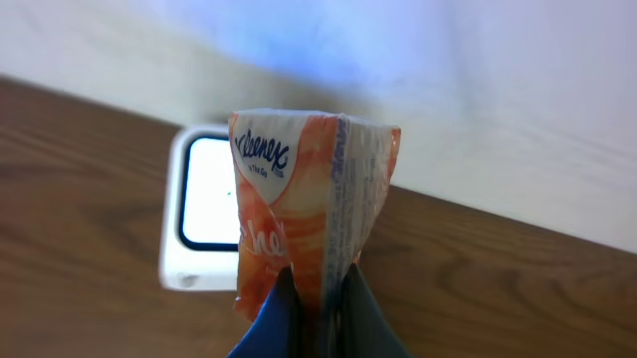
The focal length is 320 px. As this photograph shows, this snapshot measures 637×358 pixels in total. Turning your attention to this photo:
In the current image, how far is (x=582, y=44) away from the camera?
0.205m

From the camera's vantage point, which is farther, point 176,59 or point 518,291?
point 518,291

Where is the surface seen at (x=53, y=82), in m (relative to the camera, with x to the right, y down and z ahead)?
(-0.249, -0.090, 0.303)

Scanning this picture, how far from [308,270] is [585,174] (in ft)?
1.206

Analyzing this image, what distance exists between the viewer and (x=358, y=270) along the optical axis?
0.087 m

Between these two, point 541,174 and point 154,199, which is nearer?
point 154,199

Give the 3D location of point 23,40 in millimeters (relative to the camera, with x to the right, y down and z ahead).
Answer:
(-243, -114, 266)

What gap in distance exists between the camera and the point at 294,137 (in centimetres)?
7.6

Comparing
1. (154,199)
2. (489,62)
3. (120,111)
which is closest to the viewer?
(489,62)

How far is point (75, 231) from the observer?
27.3 centimetres

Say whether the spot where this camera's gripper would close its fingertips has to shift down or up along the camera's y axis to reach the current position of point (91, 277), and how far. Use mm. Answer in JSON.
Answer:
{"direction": "down", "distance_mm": 48}

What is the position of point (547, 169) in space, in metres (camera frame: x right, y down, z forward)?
(0.235, -0.008, 0.324)

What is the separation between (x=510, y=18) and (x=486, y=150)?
142 mm

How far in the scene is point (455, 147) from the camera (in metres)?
0.313

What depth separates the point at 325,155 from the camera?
7.3 cm

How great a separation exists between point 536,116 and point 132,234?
0.361 meters

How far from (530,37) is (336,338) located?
0.736 ft

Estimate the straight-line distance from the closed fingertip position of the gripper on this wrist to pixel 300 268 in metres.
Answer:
0.021

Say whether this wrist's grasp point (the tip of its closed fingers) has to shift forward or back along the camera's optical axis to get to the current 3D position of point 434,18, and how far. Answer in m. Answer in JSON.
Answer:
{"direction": "forward", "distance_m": 0.106}

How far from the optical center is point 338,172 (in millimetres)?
74

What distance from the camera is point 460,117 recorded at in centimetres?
27.7

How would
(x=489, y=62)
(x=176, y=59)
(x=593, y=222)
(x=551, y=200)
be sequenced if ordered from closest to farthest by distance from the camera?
(x=489, y=62) → (x=176, y=59) → (x=551, y=200) → (x=593, y=222)

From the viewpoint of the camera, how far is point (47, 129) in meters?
0.300

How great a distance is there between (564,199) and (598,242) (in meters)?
0.155

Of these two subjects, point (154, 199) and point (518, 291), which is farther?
point (518, 291)

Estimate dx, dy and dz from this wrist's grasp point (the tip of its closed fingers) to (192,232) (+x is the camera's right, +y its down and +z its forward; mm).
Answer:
(-90, 5, 141)

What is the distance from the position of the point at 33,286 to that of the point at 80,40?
0.199m
